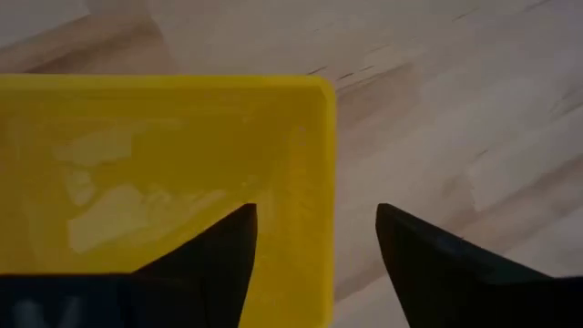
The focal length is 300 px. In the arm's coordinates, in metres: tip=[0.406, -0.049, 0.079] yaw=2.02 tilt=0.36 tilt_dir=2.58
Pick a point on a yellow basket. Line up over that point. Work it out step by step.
Yellow basket: at (138, 154)
Going straight down, the gripper lands at: (271, 178)
Offset right in the image ≈ -0.075 m
Offset up in the image ≈ 0.018 m
Image right, in the arm's axes = (cos(yaw), sin(yaw)) = (cos(2.02), sin(2.02)) = (-0.434, 0.901)
Image up, in the arm's axes = (-sin(yaw), cos(yaw)) = (-0.901, -0.434)
Move = offset right · image right + offset up · image up = -0.075 · (-0.434, 0.901) + 0.018 · (-0.901, -0.434) = (0.016, -0.075) m
New position = tip + move = (0.406, -0.049) + (0.016, -0.075) = (0.422, -0.124) m
Distance to move = √(0.016² + (-0.075)²) = 0.077 m
Already lined up (within 0.02 m)? 0.077 ≥ 0.02, so no
